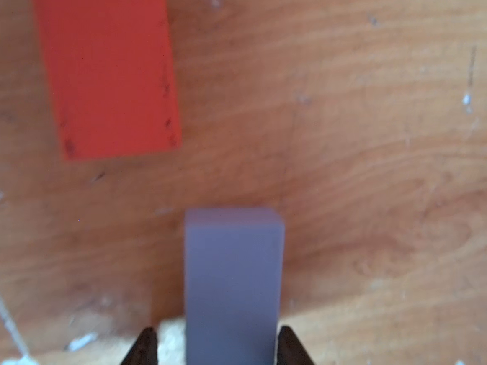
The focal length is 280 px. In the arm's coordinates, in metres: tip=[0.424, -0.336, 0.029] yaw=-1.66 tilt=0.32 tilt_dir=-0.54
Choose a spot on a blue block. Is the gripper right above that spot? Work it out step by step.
Blue block: pixel (232, 287)
Where the gripper would land: (217, 341)
Offset right in the image ≈ 0.002 m
Offset up in the image ≈ 0.026 m
Image right, in the arm's axes = (cos(yaw), sin(yaw)) = (cos(-1.66), sin(-1.66)) = (-0.089, -0.996)
Image up, in the arm's axes = (-sin(yaw), cos(yaw)) = (0.996, -0.089)
Move = offset right × image right + offset up × image up = 0.002 × (-0.089, -0.996) + 0.026 × (0.996, -0.089) = (0.026, -0.004) m
New position = tip + move = (0.424, -0.336) + (0.026, -0.004) = (0.450, -0.340) m
Length of the move = √(0.026² + (-0.004)²) = 0.026 m
Lined up (within 0.02 m)? 0.026 ≥ 0.02, so no
